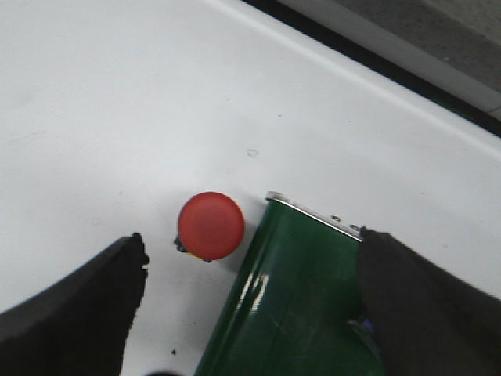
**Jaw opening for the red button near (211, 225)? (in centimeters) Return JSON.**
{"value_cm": 3.7}

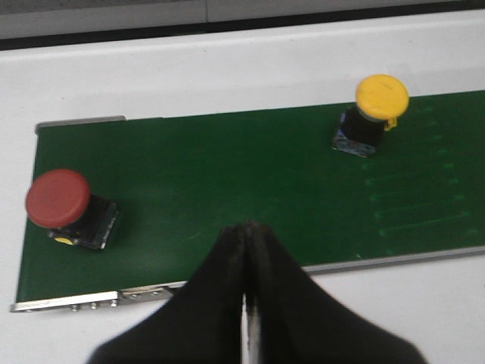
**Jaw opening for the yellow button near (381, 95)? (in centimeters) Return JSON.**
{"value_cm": 3.8}

